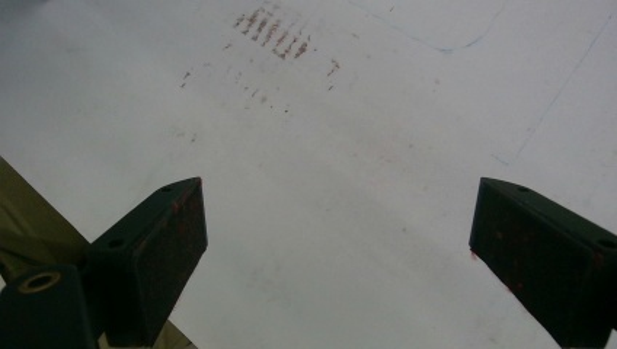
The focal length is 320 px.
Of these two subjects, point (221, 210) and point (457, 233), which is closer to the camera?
point (457, 233)

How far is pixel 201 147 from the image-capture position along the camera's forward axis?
0.272 meters

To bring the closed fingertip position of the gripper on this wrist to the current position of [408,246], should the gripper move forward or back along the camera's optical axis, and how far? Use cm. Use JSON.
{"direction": "forward", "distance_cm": 12.4}

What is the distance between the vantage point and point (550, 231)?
70 mm

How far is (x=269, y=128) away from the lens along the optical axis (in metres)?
0.268

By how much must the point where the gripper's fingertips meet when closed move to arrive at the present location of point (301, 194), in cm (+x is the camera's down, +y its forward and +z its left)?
(0.9, 14.2, 1.4)

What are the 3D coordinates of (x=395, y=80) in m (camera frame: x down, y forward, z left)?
(-0.078, 0.263, -0.073)

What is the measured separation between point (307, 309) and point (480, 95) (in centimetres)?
21.6

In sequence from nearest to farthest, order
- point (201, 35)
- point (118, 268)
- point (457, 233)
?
point (118, 268)
point (457, 233)
point (201, 35)

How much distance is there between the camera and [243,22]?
288 mm

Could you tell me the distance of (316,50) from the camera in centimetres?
27.6

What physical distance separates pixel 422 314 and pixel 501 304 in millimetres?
55

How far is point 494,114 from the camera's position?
9.78 inches

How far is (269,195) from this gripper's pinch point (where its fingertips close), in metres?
0.150

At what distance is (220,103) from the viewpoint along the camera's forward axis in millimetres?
277

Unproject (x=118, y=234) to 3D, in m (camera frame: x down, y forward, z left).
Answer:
(0.013, 0.066, 0.040)

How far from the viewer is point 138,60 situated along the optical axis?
11.66 inches

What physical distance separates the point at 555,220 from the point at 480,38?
0.244 meters

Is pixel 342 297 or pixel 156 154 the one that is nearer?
pixel 342 297

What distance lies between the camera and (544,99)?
9.69 inches

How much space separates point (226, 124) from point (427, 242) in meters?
0.189

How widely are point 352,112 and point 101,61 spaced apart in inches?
9.67

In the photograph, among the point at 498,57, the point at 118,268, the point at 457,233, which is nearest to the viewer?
the point at 118,268

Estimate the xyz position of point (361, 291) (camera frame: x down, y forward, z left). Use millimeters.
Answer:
(87, 234, -40)

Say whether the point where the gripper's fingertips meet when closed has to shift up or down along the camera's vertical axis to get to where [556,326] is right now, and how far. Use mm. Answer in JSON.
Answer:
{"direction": "down", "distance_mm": 28}

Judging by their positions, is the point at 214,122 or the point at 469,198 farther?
the point at 214,122

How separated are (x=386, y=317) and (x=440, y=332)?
0.038 metres
